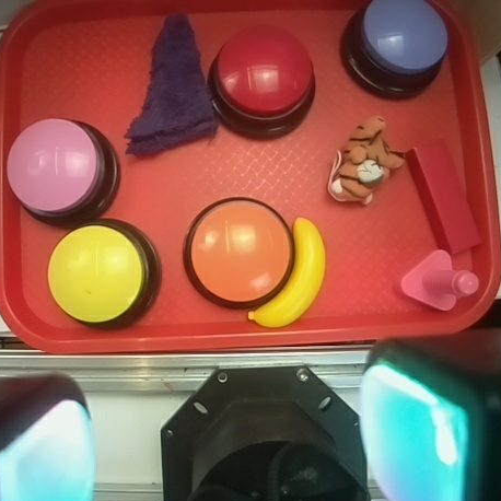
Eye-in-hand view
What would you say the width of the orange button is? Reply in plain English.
The width of the orange button is 8.1 cm.
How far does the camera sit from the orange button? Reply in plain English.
As far as I can tell, the orange button is 26.3 cm from the camera.
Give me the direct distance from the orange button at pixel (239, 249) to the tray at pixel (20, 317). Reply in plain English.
Measured point to point, the orange button and the tray are 18.6 cm apart.
